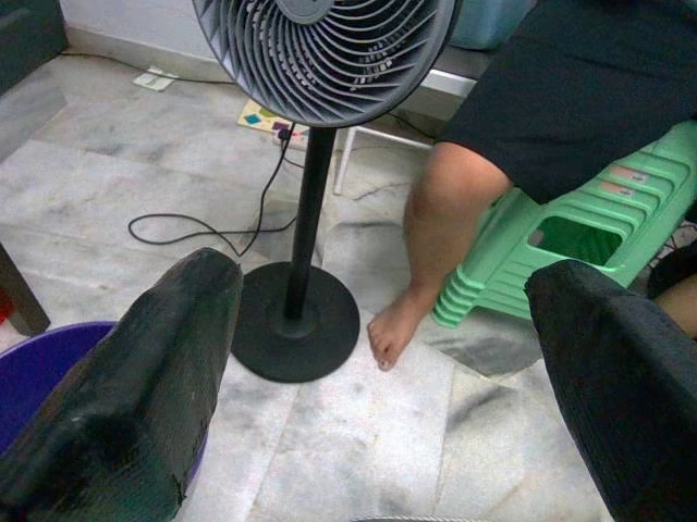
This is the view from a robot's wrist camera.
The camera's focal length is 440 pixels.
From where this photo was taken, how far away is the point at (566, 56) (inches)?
Roughly 22.6 inches.
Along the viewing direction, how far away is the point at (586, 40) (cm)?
The point at (586, 40) sits about 57.4 centimetres away.
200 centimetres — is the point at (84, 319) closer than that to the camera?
yes
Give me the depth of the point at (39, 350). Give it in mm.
About 541 millimetres.
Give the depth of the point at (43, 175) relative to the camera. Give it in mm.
About 1075 millimetres from the camera.
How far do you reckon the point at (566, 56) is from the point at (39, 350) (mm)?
Close to 756 millimetres.
